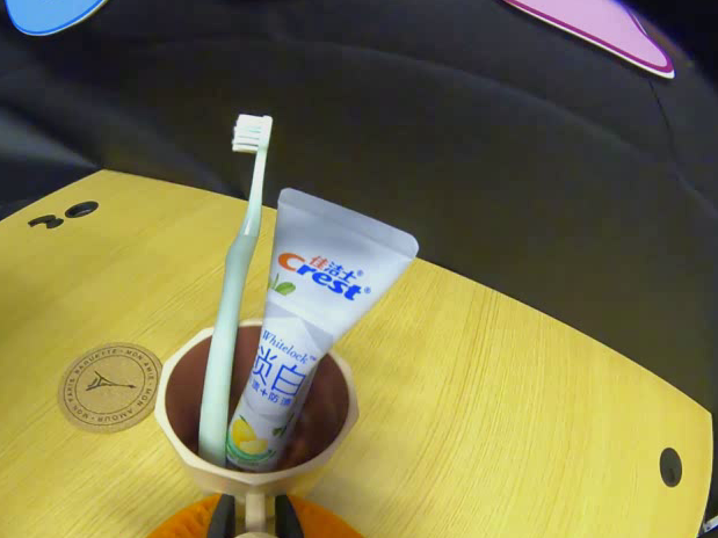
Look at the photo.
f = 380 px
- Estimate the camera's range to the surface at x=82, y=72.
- 0.342 m
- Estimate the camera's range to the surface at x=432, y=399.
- 0.272 m
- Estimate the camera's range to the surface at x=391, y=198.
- 0.377 m
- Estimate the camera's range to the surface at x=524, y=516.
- 0.195 m
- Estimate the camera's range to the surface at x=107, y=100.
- 0.383 m
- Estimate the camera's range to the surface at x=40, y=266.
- 0.333 m
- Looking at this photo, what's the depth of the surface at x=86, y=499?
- 0.147 m
